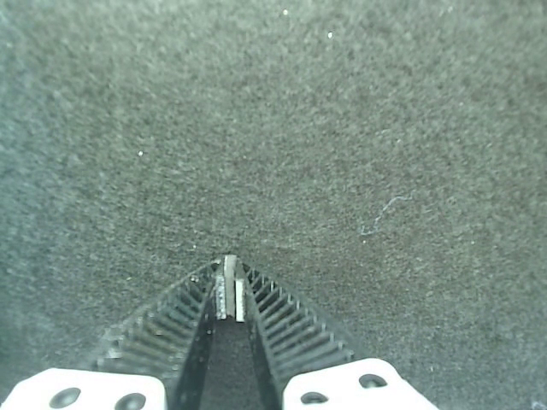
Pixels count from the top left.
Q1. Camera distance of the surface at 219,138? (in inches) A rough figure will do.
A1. That's 5 in.

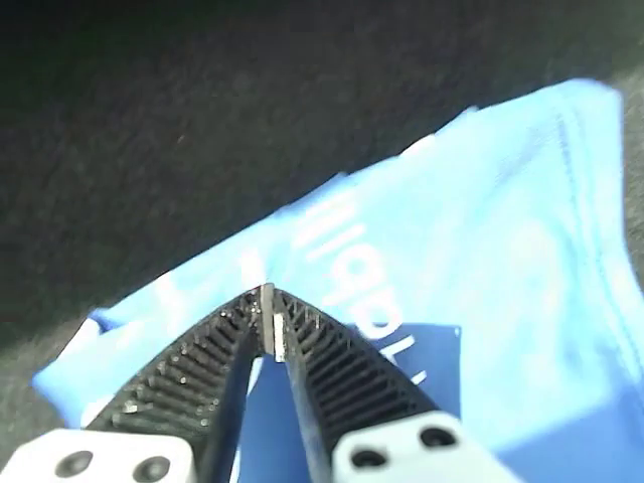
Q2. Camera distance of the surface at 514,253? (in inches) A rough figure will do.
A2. That's 6 in.

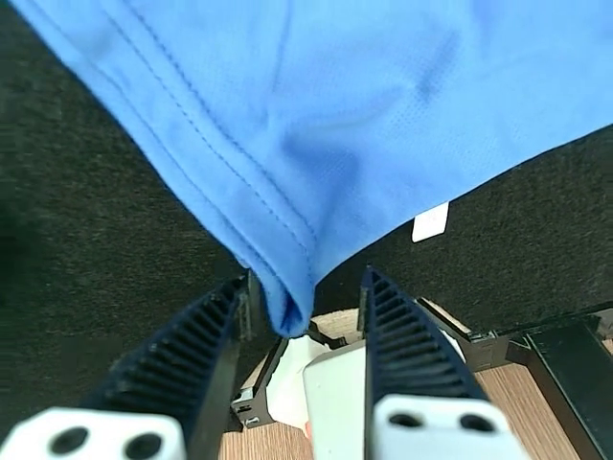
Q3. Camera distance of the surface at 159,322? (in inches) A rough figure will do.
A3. That's 8 in.

